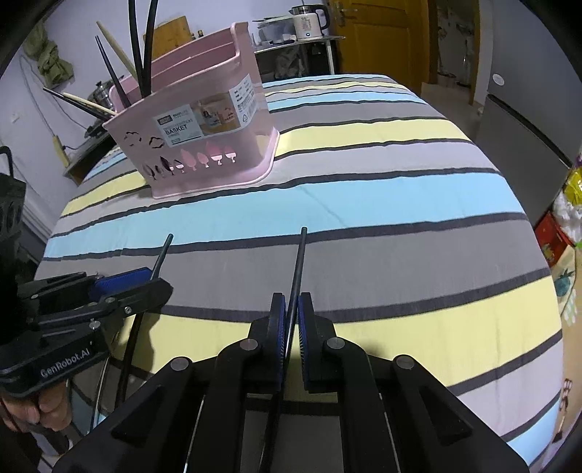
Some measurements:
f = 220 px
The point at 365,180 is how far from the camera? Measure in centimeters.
16.0 centimeters
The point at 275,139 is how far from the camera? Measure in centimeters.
22.1 centimeters
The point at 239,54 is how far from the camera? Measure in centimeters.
11.7 centimeters
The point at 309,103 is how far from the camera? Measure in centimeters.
26.2 centimeters
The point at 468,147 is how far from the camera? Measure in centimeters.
15.5 centimeters
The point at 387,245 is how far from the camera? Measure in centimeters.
12.8 centimeters
